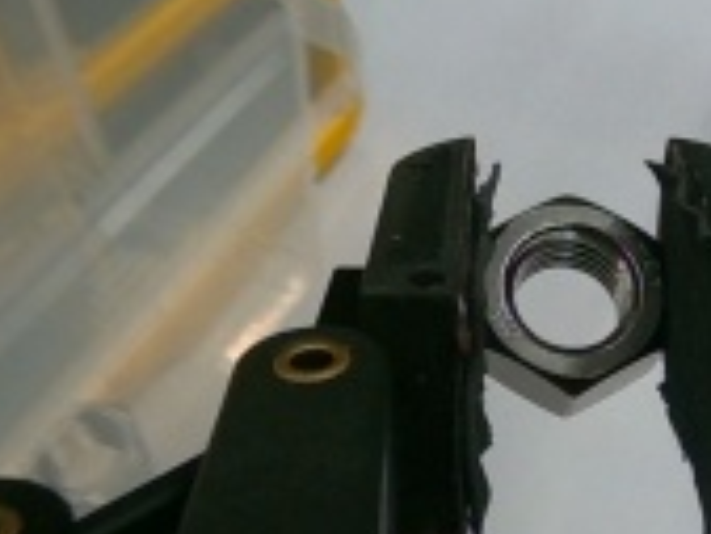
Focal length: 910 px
Distance from the nut at (561, 300) to pixel (384, 18) (inches)? 7 in
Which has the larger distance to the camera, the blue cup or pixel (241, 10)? not in frame
